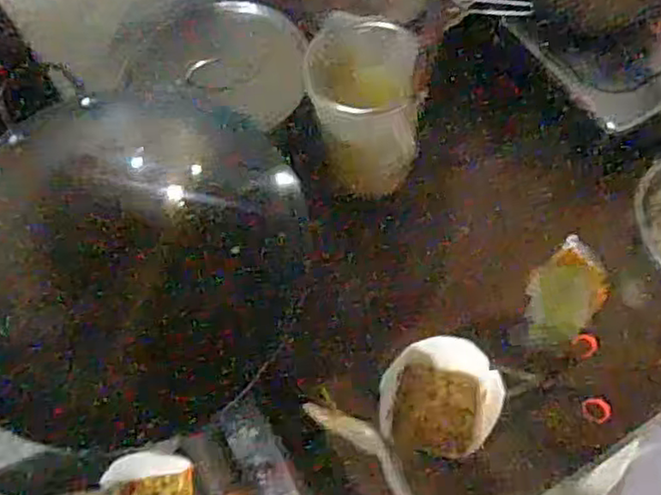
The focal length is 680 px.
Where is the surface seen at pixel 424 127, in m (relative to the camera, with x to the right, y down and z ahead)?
(0.130, -0.166, 0.929)

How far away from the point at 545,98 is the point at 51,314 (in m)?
0.68

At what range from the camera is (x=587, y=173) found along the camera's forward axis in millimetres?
897

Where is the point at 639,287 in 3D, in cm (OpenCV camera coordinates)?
(39.6, 5.1, 85.9)

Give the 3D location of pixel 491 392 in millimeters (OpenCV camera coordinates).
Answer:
(186, 168, 775)

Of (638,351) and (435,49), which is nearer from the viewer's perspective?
(638,351)

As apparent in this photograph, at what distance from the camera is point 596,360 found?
2.793 feet

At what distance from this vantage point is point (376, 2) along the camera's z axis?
1.03m

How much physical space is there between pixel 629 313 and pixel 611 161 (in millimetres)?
201

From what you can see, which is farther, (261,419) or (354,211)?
(354,211)

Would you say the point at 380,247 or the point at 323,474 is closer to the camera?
the point at 323,474

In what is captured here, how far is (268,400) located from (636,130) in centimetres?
58.3

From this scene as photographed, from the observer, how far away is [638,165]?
87.0 cm

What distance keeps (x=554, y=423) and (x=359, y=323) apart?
0.27m

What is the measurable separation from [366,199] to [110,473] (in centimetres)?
46.3

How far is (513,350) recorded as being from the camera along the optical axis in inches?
34.41

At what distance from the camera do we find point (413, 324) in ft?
2.90

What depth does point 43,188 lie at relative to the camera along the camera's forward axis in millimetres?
739

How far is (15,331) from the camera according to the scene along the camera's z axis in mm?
701

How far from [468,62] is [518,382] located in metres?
0.44

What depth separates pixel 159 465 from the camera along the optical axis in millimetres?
832
